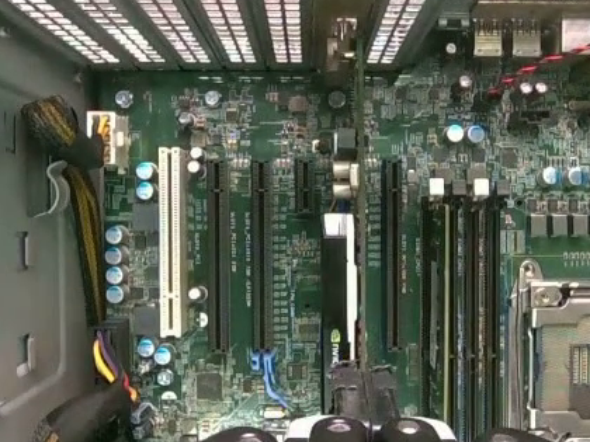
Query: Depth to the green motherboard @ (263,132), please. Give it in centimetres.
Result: 26.2cm
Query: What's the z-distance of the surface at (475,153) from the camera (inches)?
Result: 10.2in
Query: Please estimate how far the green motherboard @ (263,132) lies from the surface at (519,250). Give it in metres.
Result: 0.134m
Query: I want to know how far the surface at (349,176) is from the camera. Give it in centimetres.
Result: 19.8cm
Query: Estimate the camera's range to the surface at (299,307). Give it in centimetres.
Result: 26.2cm
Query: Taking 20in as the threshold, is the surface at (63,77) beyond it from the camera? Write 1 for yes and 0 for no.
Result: 0
